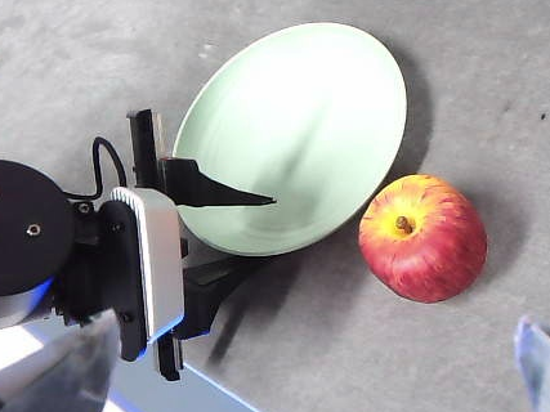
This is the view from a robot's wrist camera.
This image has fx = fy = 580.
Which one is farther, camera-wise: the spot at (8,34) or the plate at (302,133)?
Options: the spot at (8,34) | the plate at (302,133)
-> the spot at (8,34)
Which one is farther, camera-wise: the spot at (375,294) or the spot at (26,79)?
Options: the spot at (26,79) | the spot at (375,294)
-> the spot at (26,79)
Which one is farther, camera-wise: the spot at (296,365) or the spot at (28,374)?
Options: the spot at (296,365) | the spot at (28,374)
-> the spot at (296,365)
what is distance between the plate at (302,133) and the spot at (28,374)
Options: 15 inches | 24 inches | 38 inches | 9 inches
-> 15 inches
